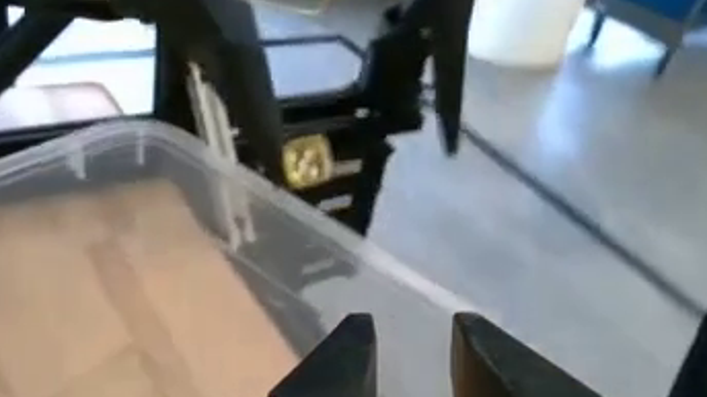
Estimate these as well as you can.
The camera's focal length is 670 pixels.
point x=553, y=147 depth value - 2.31 m
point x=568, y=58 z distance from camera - 3.08 m
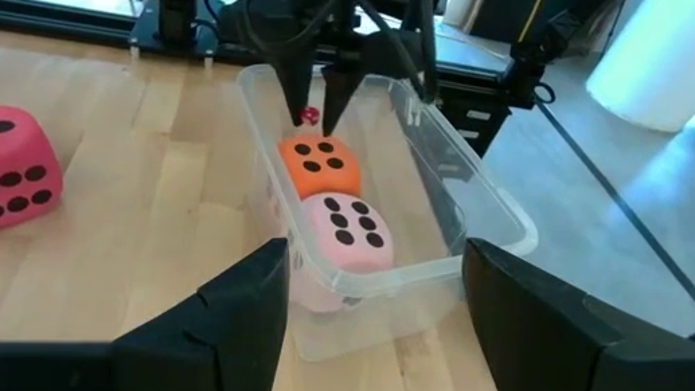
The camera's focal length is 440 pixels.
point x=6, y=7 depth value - 0.67 m
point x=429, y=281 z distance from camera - 0.29 m
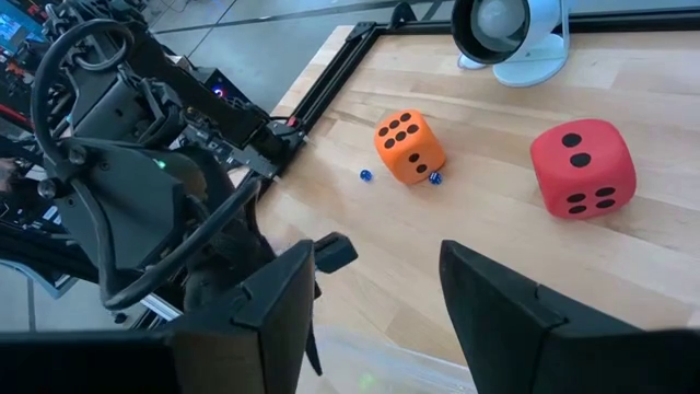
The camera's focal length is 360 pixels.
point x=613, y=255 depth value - 0.37 m
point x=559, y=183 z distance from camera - 0.36 m
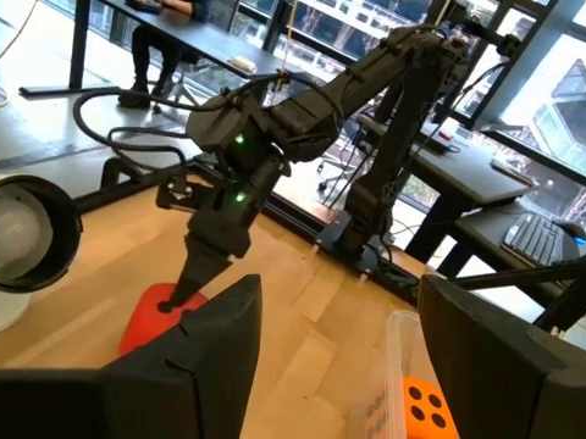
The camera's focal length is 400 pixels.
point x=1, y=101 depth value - 2.95 m
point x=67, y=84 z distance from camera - 3.54 m
